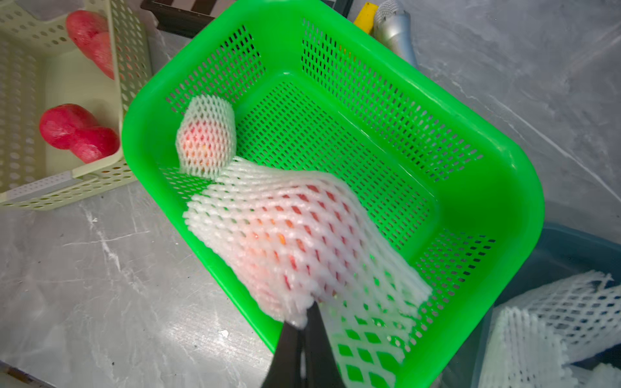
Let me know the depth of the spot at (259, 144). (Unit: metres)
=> 0.320
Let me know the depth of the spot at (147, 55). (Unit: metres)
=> 0.365
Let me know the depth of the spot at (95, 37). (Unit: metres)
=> 0.319
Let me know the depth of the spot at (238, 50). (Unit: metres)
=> 0.285
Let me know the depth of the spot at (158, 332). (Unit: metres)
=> 0.284
